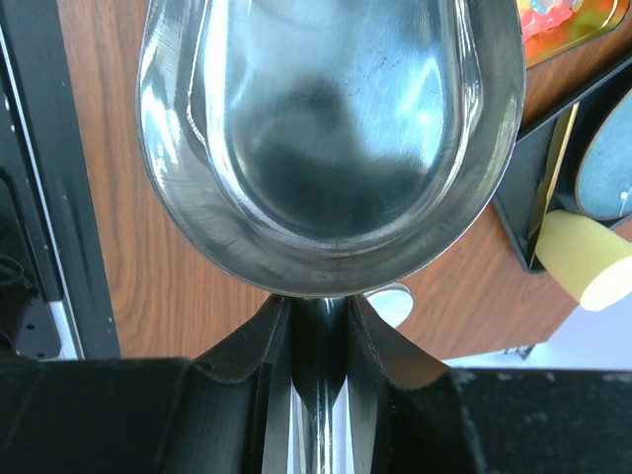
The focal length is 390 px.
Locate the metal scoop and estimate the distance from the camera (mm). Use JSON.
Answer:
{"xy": [331, 137], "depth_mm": 116}

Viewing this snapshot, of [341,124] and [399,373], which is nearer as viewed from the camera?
[399,373]

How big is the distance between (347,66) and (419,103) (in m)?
0.024

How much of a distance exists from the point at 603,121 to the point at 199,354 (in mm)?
481

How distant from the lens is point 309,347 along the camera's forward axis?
118 millimetres

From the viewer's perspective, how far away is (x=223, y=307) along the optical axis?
409 millimetres

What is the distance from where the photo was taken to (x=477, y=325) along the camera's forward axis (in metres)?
0.603

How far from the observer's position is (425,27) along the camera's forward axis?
0.111m

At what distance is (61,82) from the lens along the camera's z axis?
243 millimetres

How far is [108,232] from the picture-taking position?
0.314 metres

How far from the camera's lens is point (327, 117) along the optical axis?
115 millimetres

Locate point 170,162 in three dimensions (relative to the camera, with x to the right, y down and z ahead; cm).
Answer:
(-4.5, -2.4, 11.3)

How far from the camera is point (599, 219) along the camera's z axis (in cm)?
46.7

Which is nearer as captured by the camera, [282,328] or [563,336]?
[282,328]

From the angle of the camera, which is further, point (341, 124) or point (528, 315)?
point (528, 315)

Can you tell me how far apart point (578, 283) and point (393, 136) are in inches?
15.84

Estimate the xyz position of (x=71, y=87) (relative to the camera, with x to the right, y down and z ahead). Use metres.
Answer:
(-0.162, -0.100, 0.245)

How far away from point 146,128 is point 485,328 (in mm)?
618
